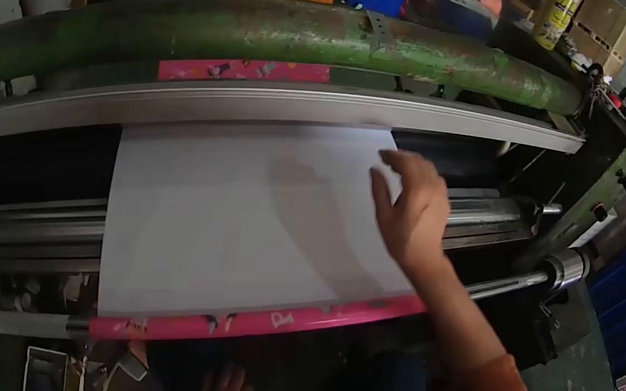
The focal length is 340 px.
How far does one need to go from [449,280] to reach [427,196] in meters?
0.087

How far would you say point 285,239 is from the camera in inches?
17.83

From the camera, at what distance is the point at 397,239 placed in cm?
33.2

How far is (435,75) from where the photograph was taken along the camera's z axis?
41.3 centimetres

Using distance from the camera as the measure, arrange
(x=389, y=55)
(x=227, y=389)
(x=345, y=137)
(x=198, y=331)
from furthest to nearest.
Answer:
(x=345, y=137) → (x=227, y=389) → (x=389, y=55) → (x=198, y=331)

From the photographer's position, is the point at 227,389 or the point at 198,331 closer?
the point at 198,331

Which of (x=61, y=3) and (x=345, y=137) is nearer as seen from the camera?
(x=345, y=137)

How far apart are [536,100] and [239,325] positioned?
22.43 inches

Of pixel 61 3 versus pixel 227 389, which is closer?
pixel 227 389

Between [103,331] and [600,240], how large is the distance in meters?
2.606

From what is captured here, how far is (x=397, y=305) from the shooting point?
409 mm

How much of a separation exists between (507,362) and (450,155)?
45.4 cm

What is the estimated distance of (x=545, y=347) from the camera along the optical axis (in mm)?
581

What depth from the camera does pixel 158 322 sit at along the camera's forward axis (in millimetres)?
324

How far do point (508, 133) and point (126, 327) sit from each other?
0.567m

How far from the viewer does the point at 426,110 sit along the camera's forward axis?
406 millimetres

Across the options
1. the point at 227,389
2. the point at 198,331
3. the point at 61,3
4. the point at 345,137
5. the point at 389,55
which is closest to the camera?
the point at 198,331

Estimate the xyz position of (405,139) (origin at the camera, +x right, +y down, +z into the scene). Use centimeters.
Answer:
(17.2, -10.7, 62.2)

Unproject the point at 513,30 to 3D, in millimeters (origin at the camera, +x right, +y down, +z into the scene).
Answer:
(453, -378, 613)

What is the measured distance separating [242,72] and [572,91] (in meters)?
0.784

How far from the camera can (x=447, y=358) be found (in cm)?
32.6

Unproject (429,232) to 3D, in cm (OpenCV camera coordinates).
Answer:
(11.4, 3.5, 32.2)

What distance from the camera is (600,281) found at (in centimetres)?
154.6
